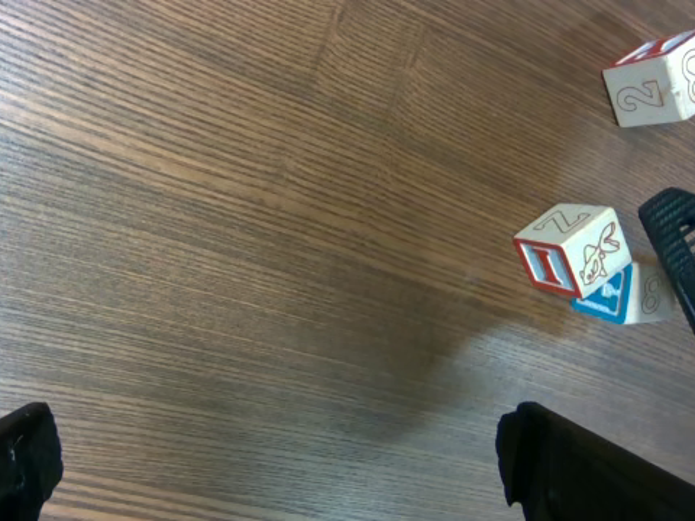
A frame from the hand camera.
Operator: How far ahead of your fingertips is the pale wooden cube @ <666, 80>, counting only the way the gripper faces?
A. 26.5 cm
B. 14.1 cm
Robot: B
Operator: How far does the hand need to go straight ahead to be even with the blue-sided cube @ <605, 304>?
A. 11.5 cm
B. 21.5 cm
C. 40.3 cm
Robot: A
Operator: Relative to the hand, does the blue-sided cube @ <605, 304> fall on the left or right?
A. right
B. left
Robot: A
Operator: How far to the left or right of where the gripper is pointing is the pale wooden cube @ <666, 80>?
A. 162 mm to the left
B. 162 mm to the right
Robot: B
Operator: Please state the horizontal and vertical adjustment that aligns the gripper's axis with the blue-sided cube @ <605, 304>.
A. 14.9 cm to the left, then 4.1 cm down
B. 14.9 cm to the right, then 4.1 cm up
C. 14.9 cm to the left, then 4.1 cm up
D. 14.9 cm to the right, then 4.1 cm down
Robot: D
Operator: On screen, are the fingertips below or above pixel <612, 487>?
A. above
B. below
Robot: A
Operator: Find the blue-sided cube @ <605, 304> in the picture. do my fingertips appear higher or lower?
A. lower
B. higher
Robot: A
